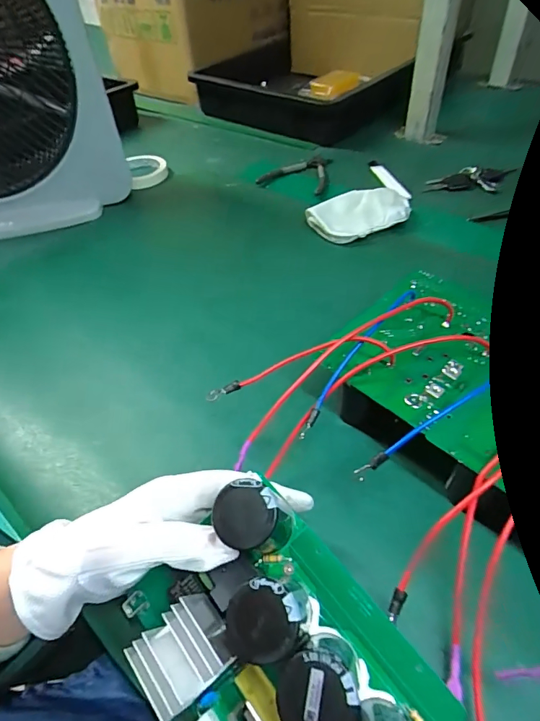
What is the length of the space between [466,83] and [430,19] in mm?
470

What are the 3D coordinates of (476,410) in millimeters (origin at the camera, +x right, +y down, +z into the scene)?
(146, 35, 303)

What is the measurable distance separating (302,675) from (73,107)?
0.638 metres

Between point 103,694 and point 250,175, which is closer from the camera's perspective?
point 103,694

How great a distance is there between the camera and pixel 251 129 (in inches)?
33.73

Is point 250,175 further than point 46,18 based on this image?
Yes

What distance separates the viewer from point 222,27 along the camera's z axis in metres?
0.915

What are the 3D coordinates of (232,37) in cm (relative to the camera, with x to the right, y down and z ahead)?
(-8.4, -71.5, 94.9)

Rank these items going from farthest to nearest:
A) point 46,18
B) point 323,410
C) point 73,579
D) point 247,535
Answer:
point 46,18 > point 323,410 > point 73,579 > point 247,535

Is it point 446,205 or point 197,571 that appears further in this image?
point 446,205

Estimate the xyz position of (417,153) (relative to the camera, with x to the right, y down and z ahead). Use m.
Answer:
(0.266, -0.372, 0.770)

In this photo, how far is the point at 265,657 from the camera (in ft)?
0.622

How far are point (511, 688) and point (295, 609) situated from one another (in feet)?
0.497

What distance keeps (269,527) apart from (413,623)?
131 millimetres

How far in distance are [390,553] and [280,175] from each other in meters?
0.605

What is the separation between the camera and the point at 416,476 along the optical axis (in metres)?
0.332

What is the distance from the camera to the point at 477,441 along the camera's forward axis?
288 millimetres

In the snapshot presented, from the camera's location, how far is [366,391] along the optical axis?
32.6 centimetres

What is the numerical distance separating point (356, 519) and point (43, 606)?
21.0cm

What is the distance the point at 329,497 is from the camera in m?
0.334

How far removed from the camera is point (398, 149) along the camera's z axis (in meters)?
0.782

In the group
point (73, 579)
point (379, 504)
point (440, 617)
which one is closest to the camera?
point (73, 579)

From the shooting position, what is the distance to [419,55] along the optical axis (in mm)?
676
